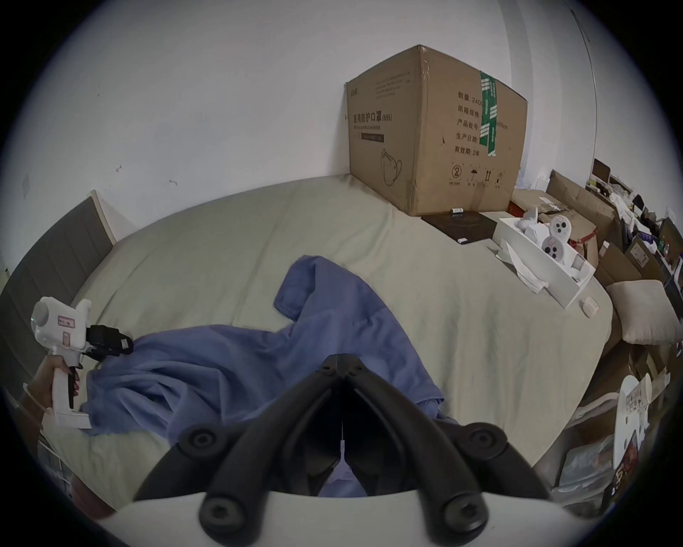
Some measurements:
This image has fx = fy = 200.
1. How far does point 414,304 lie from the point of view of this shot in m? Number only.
0.297
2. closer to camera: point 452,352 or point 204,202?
point 452,352
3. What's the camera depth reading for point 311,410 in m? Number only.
0.063
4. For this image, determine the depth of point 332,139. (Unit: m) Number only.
0.871
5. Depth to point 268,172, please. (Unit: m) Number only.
0.887
